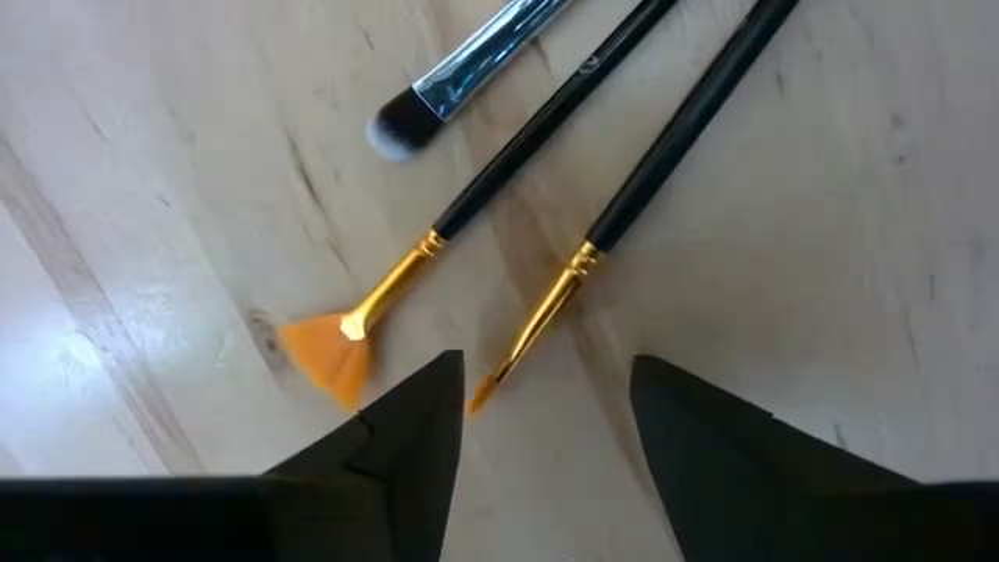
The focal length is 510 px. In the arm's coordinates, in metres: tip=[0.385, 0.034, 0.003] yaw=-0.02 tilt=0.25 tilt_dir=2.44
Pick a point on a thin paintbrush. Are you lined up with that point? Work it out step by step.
Thin paintbrush: at (328, 345)
Spot straight below the gripper: (550, 373)
Error right in the picture: about -0.044 m
Error up in the picture: about 0.008 m
Picture right, in the arm's axes = (cos(yaw), sin(yaw)) = (cos(-0.02), sin(-0.02)) = (1.000, -0.020)
Picture up, in the arm's axes = (-sin(yaw), cos(yaw)) = (0.020, 1.000)
Move = error right * picture right + error up * picture up = -0.044 * (1.000, -0.020) + 0.008 * (0.020, 1.000) = (-0.044, 0.009) m
Goal = tip + move = (0.385, 0.034) + (-0.044, 0.009) = (0.341, 0.043) m
Distance to move = sqrt((-0.044)^2 + 0.009^2) = 0.045 m
Lined up (within 0.02 m)? 0.045 >= 0.02, so no
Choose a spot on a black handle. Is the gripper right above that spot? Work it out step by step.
Black handle: at (754, 30)
Spot straight below the gripper: (550, 373)
Error right in the picture: about 0.033 m
Error up in the picture: about 0.064 m
Picture right, in the arm's axes = (cos(yaw), sin(yaw)) = (cos(-0.02), sin(-0.02)) = (1.000, -0.020)
Picture up, in the arm's axes = (-sin(yaw), cos(yaw)) = (0.020, 1.000)
Move = error right * picture right + error up * picture up = 0.033 * (1.000, -0.020) + 0.064 * (0.020, 1.000) = (0.034, 0.063) m
Goal = tip + move = (0.385, 0.034) + (0.034, 0.063) = (0.419, 0.097) m
Distance to move = sqrt(0.034^2 + 0.063^2) = 0.072 m
Lined up (within 0.02 m)? 0.072 >= 0.02, so no
